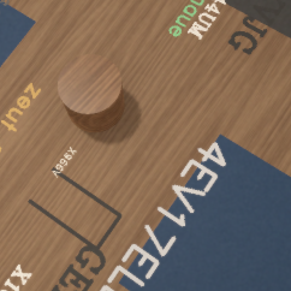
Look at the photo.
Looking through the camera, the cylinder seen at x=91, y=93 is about 221 mm away.
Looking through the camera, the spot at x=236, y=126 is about 245 mm away.
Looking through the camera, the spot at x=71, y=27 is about 263 mm away.
